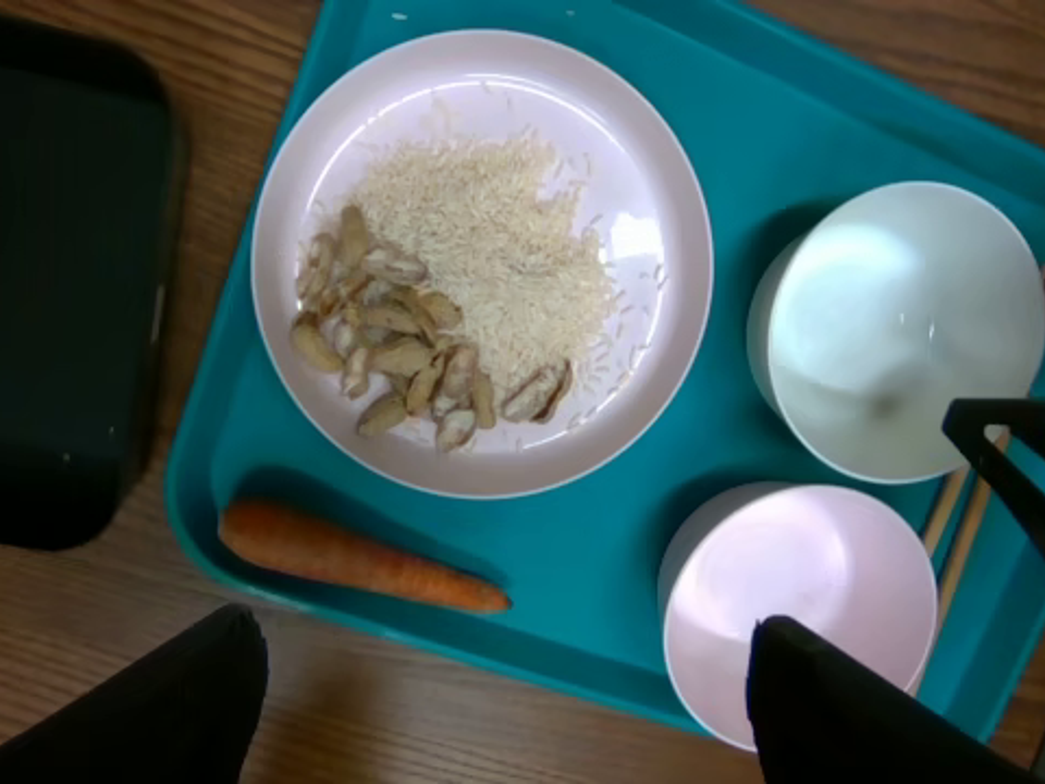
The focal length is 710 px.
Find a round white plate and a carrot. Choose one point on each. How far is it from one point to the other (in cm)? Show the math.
Round white plate: pixel (475, 83), depth ≈ 28.6 cm
Carrot: pixel (277, 536), depth ≈ 28.6 cm
Gap across the image ≈ 20.1 cm
Depth gap = 28.6 − 28.6 = 0.0 cm
Distance = √(gap across the image² + depth gap²) = √(20.1² + 0.0²) = 20.1 cm
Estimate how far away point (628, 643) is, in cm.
33.9
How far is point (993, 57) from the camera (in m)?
0.316
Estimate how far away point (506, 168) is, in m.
0.292
